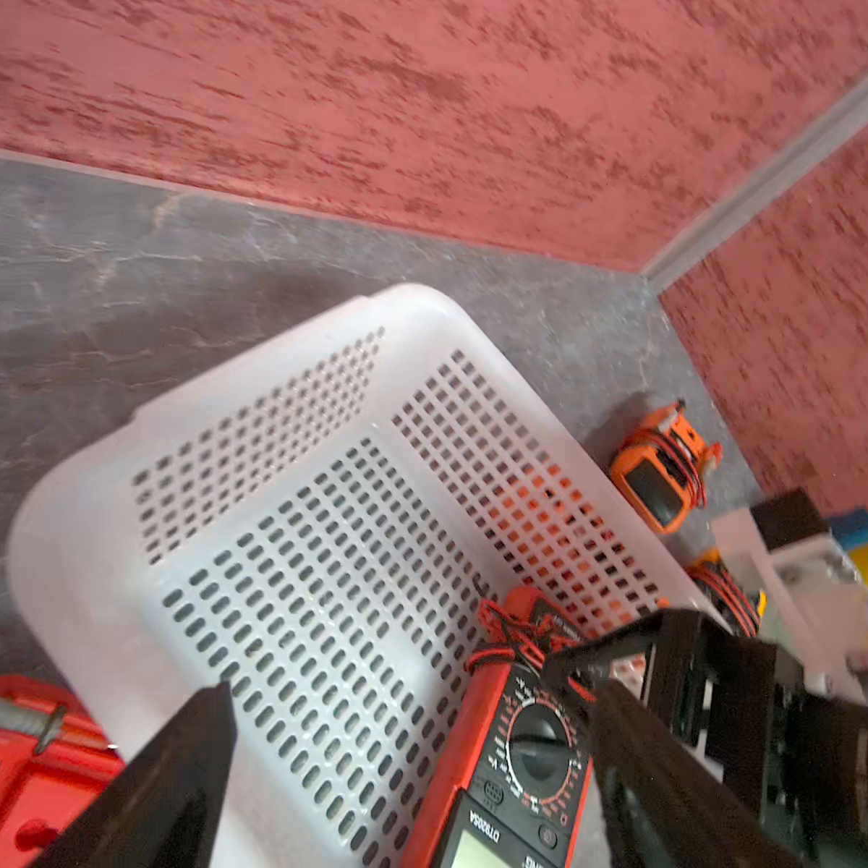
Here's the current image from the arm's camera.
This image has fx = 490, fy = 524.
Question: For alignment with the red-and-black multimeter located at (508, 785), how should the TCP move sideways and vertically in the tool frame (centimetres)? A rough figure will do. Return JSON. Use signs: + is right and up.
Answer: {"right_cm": 5, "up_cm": -19}

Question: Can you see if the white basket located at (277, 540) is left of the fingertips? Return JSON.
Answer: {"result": true}

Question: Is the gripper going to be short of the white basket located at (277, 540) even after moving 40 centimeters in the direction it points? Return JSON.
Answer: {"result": false}

